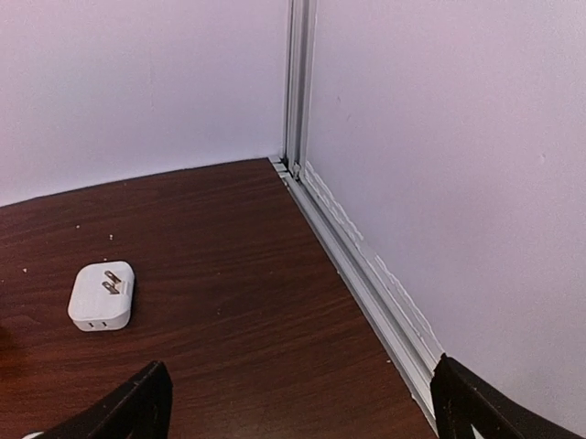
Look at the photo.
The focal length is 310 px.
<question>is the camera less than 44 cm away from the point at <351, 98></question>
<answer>yes</answer>
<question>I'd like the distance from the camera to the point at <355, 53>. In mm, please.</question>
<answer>302</answer>
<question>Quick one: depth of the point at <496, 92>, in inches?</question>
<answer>6</answer>
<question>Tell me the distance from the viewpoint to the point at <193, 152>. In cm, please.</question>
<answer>45</answer>
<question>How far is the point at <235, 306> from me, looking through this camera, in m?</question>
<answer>0.24</answer>
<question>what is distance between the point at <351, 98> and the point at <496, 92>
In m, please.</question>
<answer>0.19</answer>
